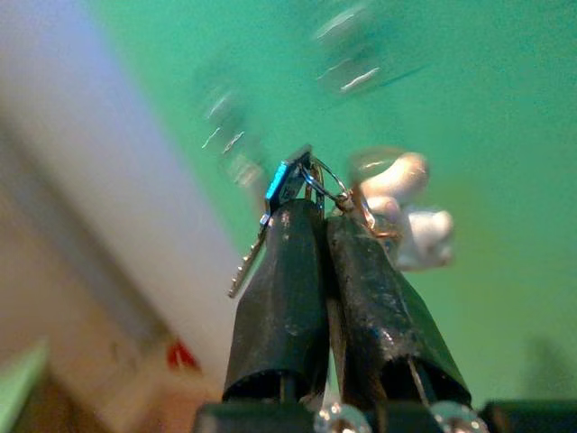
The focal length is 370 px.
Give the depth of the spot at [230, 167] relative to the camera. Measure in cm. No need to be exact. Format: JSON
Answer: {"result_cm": 23}
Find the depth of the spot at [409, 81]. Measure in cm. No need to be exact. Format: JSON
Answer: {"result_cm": 12}
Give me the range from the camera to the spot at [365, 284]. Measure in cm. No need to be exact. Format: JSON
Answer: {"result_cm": 6}
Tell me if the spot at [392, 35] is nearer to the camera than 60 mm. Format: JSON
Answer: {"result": false}
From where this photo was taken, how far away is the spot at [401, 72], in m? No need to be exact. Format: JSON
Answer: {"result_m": 0.13}
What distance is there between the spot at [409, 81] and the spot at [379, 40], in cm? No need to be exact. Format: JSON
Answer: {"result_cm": 2}
